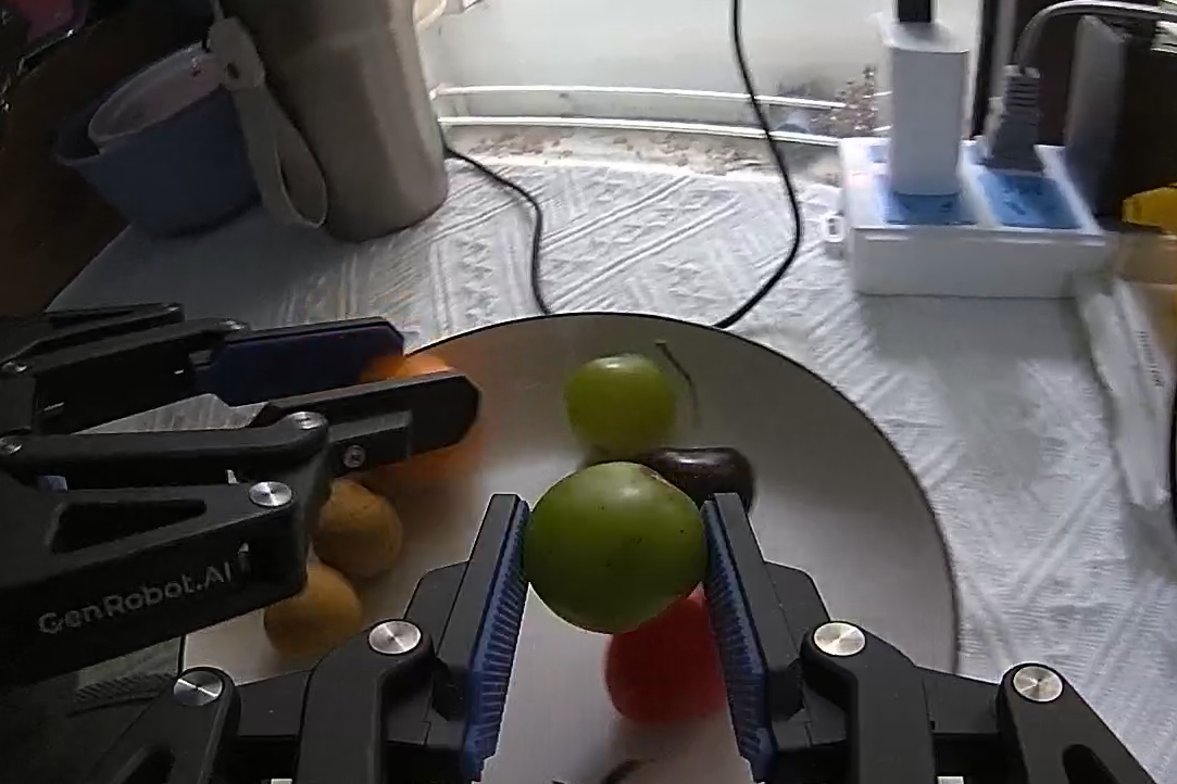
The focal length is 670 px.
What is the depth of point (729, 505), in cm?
11.2
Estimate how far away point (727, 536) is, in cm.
10.3
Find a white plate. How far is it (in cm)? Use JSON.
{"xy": [841, 510], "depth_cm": 14.6}
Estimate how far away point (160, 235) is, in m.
0.335
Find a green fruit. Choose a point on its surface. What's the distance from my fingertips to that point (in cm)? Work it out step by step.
Where the fingertips would meet: at (618, 519), depth ≈ 12.9 cm
Green fruit: at (612, 540), depth ≈ 10.4 cm
Ahead = object depth − fingertip depth = 10.4 − 12.9 = -2.5 cm
Right of the fingertips ≈ -0.1 cm
Down from the fingertips ≈ -0.4 cm
Total distance = √(ahead² + right² + down²) = √((-2.5)² + (-0.1)² + (-0.4)²) = 2.5 cm
